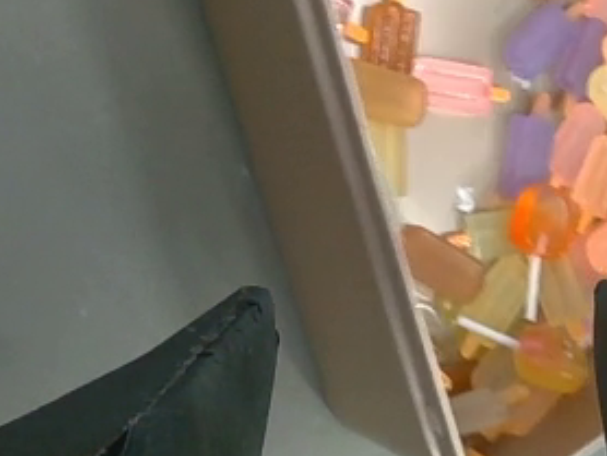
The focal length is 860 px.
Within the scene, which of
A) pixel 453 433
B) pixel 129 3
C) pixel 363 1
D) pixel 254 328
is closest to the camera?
pixel 254 328

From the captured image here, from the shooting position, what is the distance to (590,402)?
0.231 metres

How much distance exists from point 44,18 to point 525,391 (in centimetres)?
15.7

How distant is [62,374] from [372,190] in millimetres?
87

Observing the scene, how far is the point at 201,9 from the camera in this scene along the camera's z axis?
217mm

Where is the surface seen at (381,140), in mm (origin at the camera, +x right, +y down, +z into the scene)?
(22, -24, 236)

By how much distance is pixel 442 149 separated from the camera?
0.249 metres

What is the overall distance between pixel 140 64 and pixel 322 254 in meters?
0.063

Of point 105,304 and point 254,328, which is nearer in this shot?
point 254,328

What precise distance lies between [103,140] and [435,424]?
10.2 centimetres

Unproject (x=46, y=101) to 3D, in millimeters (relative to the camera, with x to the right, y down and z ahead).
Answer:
(-58, -29, 203)

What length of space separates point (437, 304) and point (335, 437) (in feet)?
0.155

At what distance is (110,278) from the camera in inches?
8.37

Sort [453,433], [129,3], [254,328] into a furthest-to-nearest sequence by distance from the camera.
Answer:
[129,3] > [453,433] > [254,328]

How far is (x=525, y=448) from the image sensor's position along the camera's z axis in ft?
0.721

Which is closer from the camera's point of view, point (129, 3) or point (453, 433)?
point (453, 433)

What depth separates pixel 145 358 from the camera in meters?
0.113

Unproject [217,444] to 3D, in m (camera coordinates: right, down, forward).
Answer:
(-0.011, 0.028, 0.116)

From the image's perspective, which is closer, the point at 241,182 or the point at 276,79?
the point at 276,79

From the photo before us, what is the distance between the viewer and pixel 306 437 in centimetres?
23.9

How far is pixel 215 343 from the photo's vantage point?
0.390 ft

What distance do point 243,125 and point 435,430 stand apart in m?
0.091

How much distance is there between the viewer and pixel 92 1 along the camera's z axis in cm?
20.6
